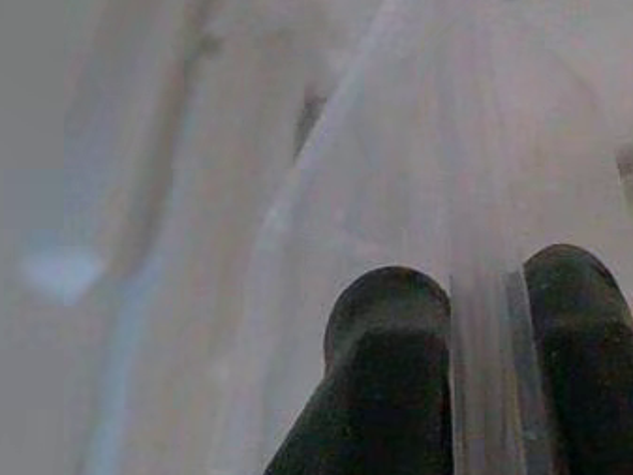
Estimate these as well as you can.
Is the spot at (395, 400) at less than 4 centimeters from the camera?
No
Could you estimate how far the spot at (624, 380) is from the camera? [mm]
Roughly 65 millimeters.
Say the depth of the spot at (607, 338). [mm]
70 millimeters from the camera.
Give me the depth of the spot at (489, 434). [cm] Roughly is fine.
Somewhere near 7 centimeters.
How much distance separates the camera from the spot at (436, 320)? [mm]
Depth: 78 millimeters.
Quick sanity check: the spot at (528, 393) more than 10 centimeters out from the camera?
No
